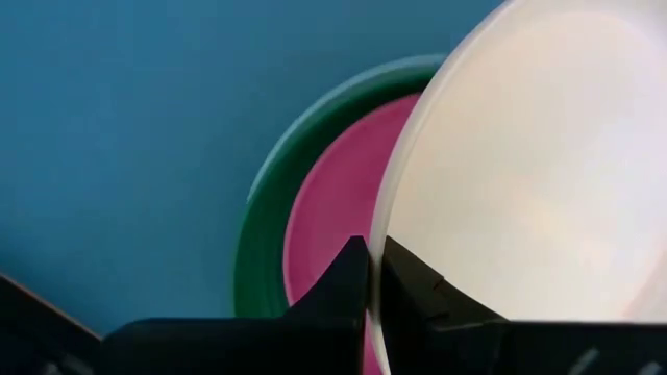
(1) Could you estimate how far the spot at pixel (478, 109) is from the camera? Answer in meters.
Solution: Approx. 0.122 meters.
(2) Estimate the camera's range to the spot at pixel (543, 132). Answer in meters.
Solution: Approx. 0.133 meters.
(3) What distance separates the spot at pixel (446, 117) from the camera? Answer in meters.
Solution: Approx. 0.118 meters.
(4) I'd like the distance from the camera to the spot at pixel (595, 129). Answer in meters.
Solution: Approx. 0.139 meters.
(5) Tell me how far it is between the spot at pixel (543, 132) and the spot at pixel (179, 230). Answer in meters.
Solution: Approx. 0.213 meters.
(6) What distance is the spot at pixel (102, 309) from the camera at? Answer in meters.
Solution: Approx. 0.226 meters.
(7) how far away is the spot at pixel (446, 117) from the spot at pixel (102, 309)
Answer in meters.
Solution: Approx. 0.248 meters.
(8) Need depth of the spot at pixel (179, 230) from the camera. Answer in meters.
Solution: Approx. 0.223 meters.
